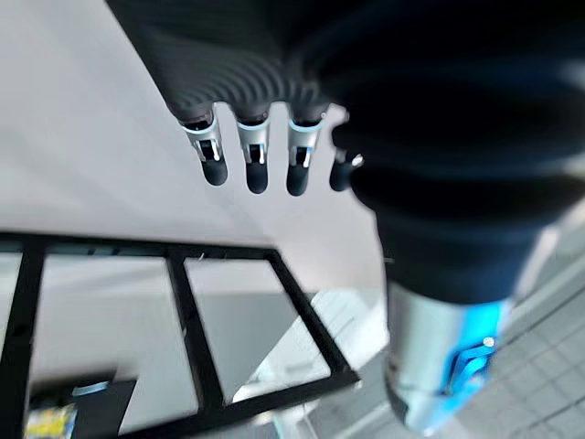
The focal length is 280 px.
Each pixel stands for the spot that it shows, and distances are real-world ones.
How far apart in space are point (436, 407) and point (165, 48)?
0.114 meters

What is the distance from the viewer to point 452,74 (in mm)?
40

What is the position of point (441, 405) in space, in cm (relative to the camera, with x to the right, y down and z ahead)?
(3.9, 4.6, 7.8)

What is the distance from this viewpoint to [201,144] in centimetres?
15.2

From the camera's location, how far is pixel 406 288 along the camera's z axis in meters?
0.064

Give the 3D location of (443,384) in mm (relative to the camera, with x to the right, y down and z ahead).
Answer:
(37, 38, 73)

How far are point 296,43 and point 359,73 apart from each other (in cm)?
1.3

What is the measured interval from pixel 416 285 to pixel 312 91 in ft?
0.163

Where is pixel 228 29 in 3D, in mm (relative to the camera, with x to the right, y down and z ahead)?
(-14, -40, 55)

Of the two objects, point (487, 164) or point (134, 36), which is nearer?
point (487, 164)

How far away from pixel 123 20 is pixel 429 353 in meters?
0.104

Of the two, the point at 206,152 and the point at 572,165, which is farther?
the point at 206,152

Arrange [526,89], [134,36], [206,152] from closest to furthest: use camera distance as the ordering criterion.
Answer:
[526,89] < [134,36] < [206,152]

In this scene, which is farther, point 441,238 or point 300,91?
point 300,91

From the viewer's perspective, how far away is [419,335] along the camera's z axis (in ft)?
0.223

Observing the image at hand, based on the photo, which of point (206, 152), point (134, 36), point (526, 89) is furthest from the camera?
point (206, 152)

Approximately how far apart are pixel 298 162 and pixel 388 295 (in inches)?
5.36

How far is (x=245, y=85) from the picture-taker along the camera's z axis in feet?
0.260

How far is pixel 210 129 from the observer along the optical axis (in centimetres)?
13.2

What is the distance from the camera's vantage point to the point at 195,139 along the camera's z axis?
0.142 m

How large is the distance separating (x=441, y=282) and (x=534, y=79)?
1.42 inches

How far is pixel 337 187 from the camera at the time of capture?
20.9 cm

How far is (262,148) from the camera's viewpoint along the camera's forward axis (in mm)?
180
